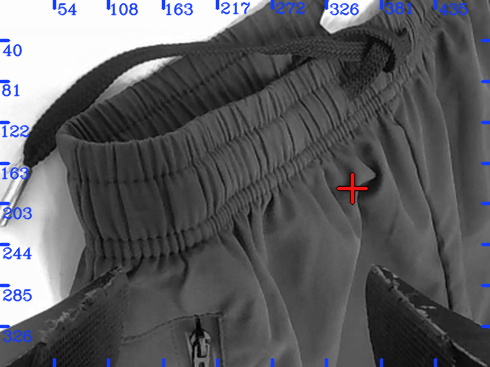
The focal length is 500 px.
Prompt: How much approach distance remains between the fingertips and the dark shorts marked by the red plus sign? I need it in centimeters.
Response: about 6.1 cm

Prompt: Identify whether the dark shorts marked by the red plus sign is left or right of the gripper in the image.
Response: right

